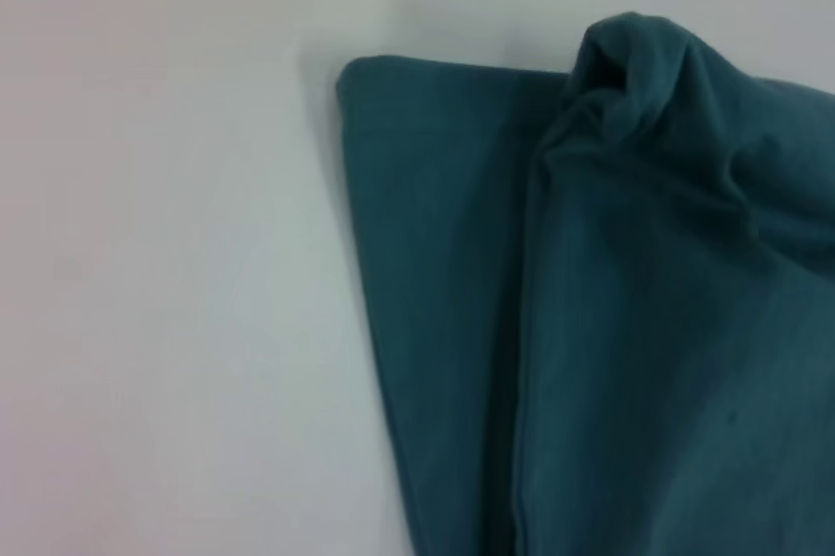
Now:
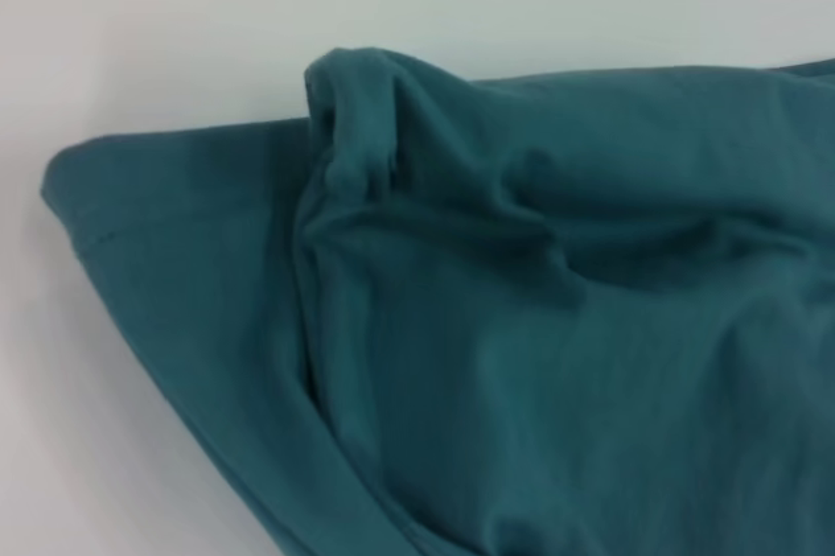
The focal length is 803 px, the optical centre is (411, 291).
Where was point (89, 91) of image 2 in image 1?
[385, 9]
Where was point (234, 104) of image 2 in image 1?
[492, 48]
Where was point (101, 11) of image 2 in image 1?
out of view
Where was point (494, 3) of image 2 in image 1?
[709, 11]
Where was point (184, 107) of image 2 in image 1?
[454, 40]
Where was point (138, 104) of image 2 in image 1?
[420, 29]
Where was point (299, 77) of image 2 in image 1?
[544, 36]
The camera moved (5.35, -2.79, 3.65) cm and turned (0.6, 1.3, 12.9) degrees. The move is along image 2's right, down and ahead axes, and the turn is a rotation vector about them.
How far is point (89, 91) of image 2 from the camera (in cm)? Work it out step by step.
Match in image 1: (385, 9)
Lens distortion: small
Corrected for the turn = (385, 9) rotated by (-0.6, -1.3, -12.9) degrees = (306, 33)
Shift in x = 306 - 89 = 217 px
Pixels from centre = 306 - 411 = -105 px
Depth = (focal length * move right - pixels from centre * move ahead) / shift = (803 * 5.35 - (-105) * 3.65) / 217 = (4296.05 - (-383.25)) / 217 = 4679.3 / 217 = 21.6 cm
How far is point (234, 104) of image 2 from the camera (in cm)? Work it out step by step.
Match in image 1: (492, 48)
Lens distortion: small
Corrected for the turn = (492, 48) rotated by (-0.6, -1.3, -12.9) degrees = (419, 48)
Shift in x = 419 - 234 = 185 px
Pixels from centre = 419 - 411 = 8 px
Depth = (focal length * move right - pixels from centre * move ahead) / shift = (803 * 5.35 - 8 * 3.65) / 185 = (4296.05 - 29.2) / 185 = 4266.85 / 185 = 23.1 cm
